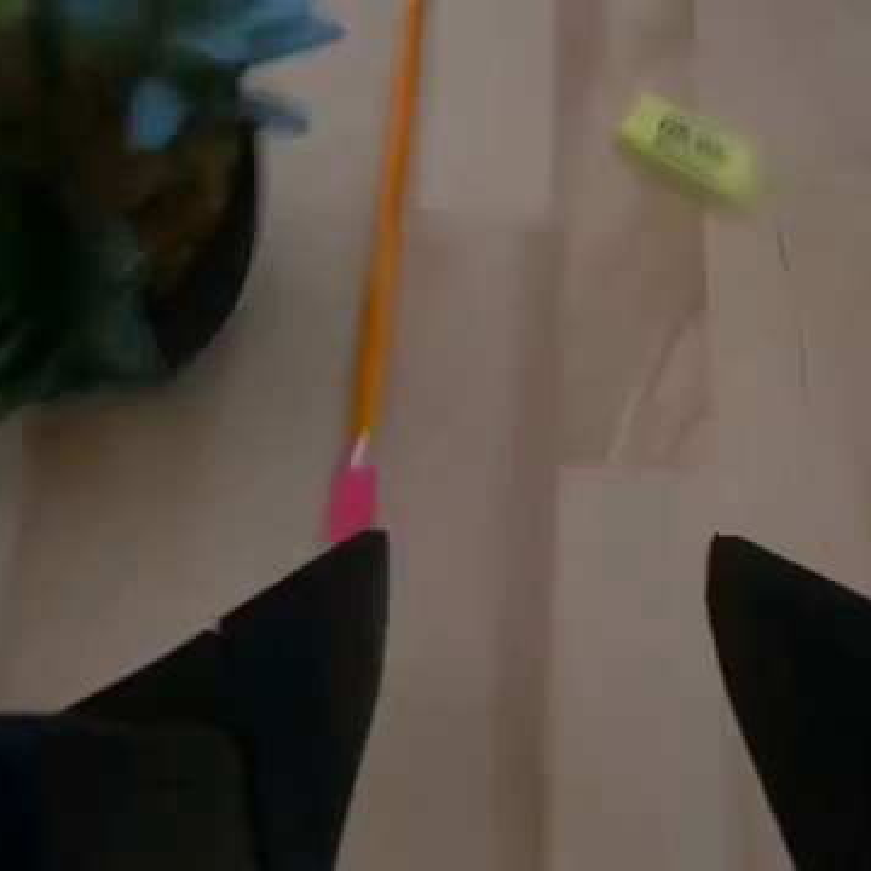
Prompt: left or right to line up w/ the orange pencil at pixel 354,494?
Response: Left.

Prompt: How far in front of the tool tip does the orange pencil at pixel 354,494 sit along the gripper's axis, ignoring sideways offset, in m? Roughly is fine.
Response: The orange pencil at pixel 354,494 is 0.10 meters ahead.

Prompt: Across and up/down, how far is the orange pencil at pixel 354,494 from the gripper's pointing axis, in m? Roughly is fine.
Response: It's 0.05 meters to the left and 0.03 meters down in the gripper's frame.

